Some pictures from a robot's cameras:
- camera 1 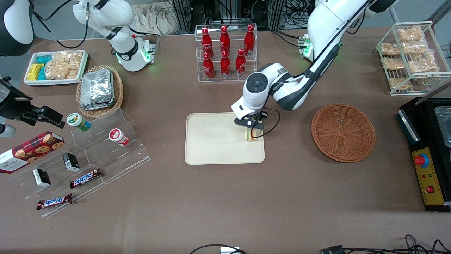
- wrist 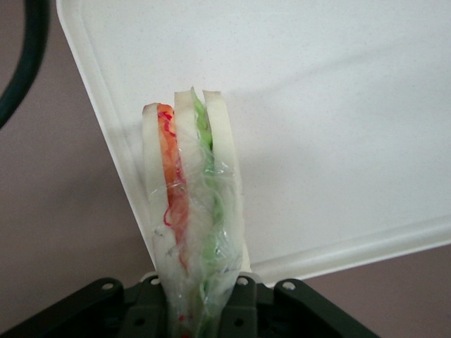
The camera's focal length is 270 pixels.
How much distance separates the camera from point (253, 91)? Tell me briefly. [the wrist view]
In camera coordinates, point (253, 91) has a depth of 20.3 cm.
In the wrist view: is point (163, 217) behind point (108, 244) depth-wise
no
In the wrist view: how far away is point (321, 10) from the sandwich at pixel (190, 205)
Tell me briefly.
The straight-line distance between the sandwich at pixel (190, 205) and point (321, 10) is 16.6 cm.
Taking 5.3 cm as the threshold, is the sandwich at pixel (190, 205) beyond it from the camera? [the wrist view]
yes
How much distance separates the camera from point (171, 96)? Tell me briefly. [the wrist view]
Point (171, 96) sits 20.3 cm from the camera.
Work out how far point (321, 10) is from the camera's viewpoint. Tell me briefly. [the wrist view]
Point (321, 10) sits 19.1 cm from the camera.
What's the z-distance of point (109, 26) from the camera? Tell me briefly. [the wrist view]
The estimated depth of point (109, 26) from the camera is 19.2 cm.
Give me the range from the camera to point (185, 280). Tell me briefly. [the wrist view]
In camera coordinates, point (185, 280) has a depth of 11.7 cm.
